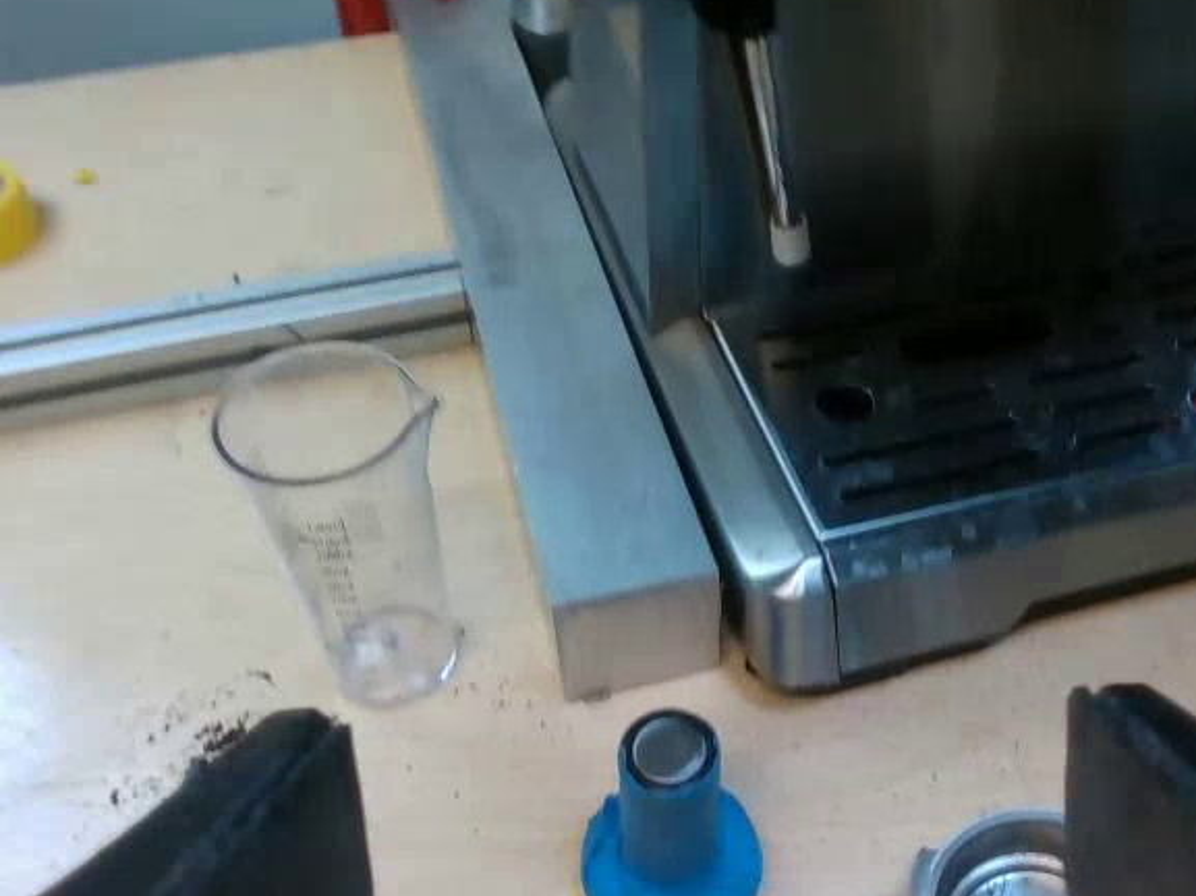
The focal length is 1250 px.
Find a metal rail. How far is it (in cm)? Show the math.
Location: (550, 339)
Edge pixels: (481, 346), (617, 311)
Apparent span = sqrt((617 - 481)**2 + (346 - 311)**2) = 140 px
Actual span ~ 5.0 cm
Distance from the camera = focal length * actual span / apparent span = 1250 * 5.0 / 140 = 44.6 cm
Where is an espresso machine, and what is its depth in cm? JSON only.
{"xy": [995, 401], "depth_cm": 40.8}
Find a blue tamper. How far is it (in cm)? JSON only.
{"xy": [670, 841], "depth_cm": 32.2}
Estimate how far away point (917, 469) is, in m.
0.387
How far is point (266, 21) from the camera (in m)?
0.826
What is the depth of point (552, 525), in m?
0.379
